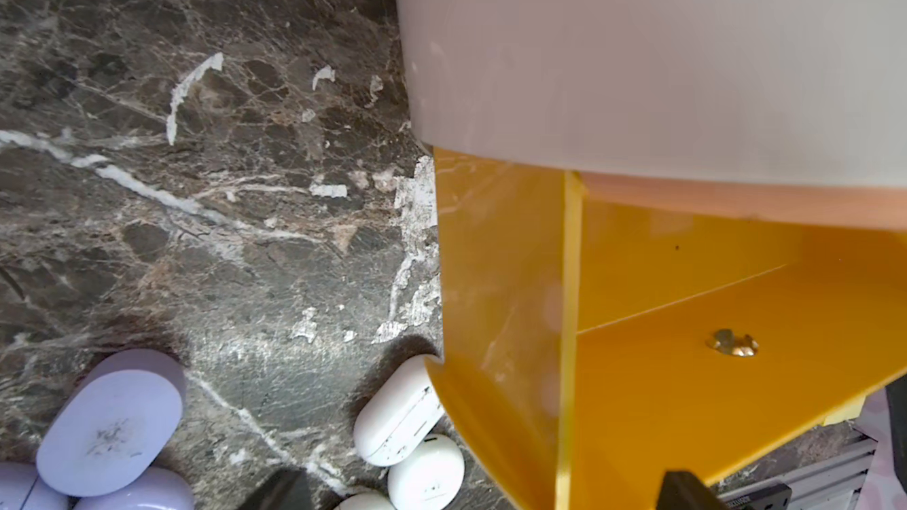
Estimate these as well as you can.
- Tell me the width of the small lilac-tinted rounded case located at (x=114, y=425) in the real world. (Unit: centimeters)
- 4.1 cm
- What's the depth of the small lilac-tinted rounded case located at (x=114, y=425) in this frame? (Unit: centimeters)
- 19.0 cm
